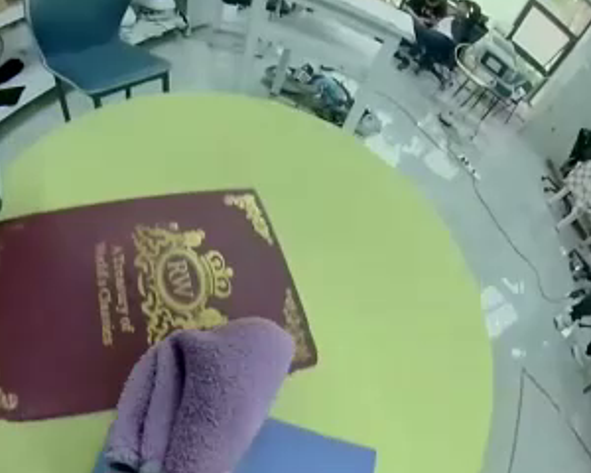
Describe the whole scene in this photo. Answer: A round yellow-green table holds a dark red book with gold decoration, a folded purple cloth and a flat blue item. Behind it is a room with a pale, shiny floor, a blue chair, a white table and some cables on the floor. More furniture and equipment can be seen near a window in the background.
Depth of point <174, 440> from the viewer? Answer: About 7.4 cm
Does the camera see point <306, 290> from a shorter distance than the point located at <184, 432>? Write 1 for yes and 0 for no. Answer: 0
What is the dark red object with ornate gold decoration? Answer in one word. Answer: Book
depth of the book located at <109, 312> Answer: About 15.3 cm
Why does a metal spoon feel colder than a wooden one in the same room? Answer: Metal conducts heat away from your hand faster than wood does.
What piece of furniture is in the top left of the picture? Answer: A blue chair
